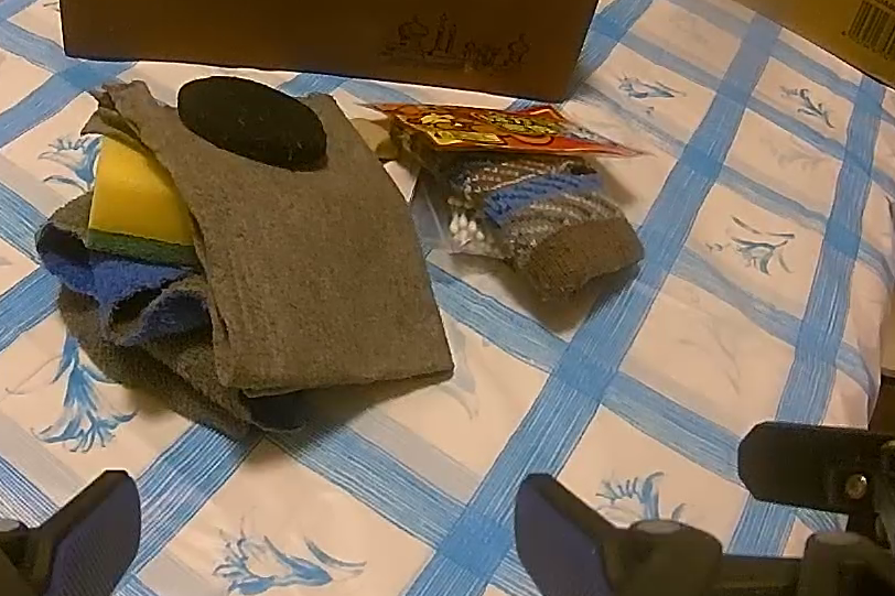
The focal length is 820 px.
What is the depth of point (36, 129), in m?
0.465
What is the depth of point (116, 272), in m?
0.340
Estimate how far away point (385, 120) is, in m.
0.481
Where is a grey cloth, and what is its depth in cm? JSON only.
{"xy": [312, 266], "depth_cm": 34.9}
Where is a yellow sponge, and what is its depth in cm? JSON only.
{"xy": [141, 216], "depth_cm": 33.2}
